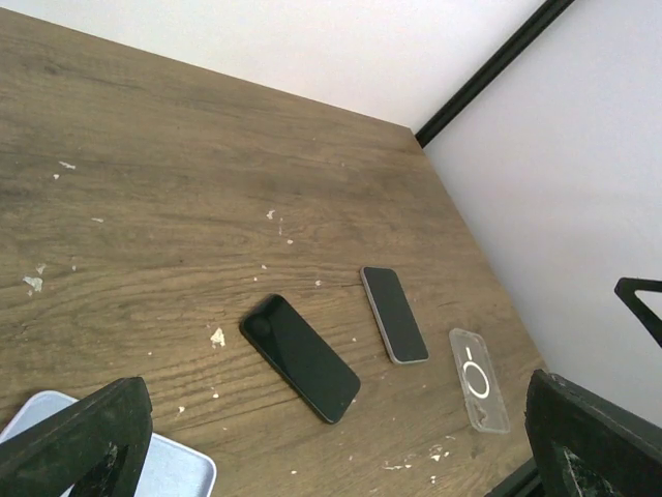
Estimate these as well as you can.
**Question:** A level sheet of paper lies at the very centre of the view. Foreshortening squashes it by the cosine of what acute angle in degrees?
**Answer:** 50

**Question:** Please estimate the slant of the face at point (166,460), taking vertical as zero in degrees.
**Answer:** 88

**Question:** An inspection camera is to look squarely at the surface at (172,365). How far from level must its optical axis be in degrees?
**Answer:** 90

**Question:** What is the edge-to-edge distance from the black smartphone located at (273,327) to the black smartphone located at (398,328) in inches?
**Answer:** 3.0

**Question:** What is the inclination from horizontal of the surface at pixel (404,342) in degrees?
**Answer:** 0

